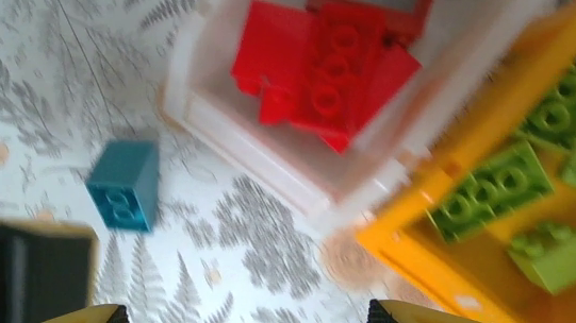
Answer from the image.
<question>As the wrist camera sees it, which direction, right or left, brings the gripper toward contact with the lime green lego seen at (511, 180)?</question>
<answer>right</answer>
<question>Which way, right or left, should the lime green lego seen at (511, 180) be pushed, as seen from the camera, to bring it to the middle of the picture?</question>
<answer>left</answer>
